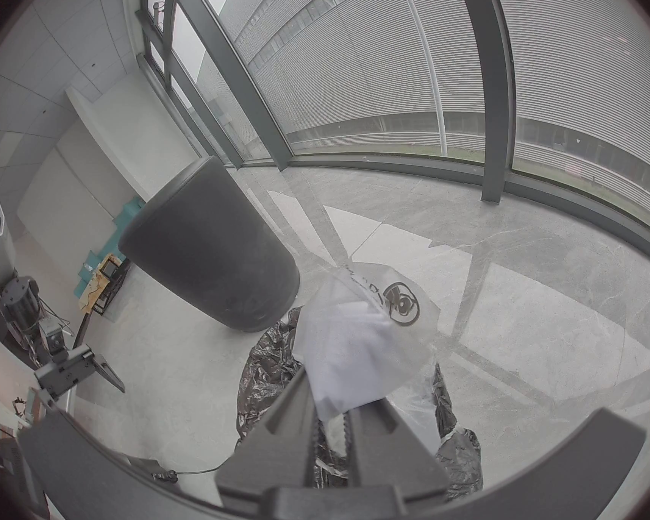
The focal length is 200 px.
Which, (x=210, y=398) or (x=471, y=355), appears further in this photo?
(x=210, y=398)

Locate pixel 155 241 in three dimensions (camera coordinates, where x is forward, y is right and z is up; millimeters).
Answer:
(277, -298, 31)

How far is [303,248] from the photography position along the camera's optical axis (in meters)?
0.756

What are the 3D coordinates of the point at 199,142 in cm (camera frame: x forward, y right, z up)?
(275.3, -221.6, 204.3)

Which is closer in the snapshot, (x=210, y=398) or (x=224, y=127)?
(x=210, y=398)

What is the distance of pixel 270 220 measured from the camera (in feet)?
3.369

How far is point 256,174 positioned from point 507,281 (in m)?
2.080

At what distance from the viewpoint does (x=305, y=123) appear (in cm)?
108.9

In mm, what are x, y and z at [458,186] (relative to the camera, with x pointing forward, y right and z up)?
(630, 507, 278)

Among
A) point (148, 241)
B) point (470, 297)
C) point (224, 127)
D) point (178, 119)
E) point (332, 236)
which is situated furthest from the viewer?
point (178, 119)

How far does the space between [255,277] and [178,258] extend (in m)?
0.168

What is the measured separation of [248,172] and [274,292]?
6.705 feet

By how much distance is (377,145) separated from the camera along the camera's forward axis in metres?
0.873

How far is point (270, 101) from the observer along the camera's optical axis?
3.674 feet

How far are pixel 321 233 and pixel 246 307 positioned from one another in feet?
1.409

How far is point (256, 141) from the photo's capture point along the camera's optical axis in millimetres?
1737

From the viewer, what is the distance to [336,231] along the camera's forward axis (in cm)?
74.3

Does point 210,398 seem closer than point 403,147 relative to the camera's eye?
Yes

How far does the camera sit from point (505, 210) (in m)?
0.475

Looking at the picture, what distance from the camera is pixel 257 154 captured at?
1.960 m

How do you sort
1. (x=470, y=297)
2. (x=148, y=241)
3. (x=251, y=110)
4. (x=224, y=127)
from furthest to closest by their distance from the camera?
(x=224, y=127) → (x=251, y=110) → (x=470, y=297) → (x=148, y=241)

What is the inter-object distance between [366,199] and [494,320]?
0.637m

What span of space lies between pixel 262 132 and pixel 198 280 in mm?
1395
